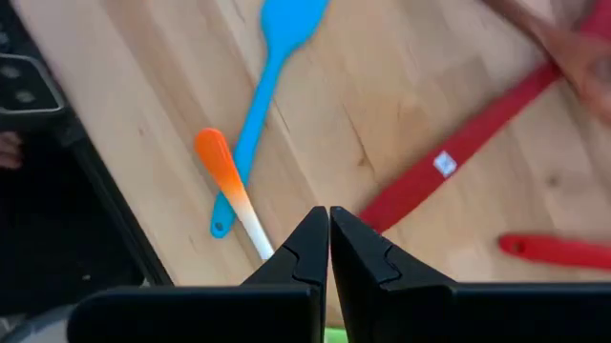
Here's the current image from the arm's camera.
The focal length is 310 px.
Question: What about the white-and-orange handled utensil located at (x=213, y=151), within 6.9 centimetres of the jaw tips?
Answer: no

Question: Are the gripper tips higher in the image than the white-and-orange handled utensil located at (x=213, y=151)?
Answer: no

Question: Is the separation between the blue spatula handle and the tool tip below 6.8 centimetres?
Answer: no

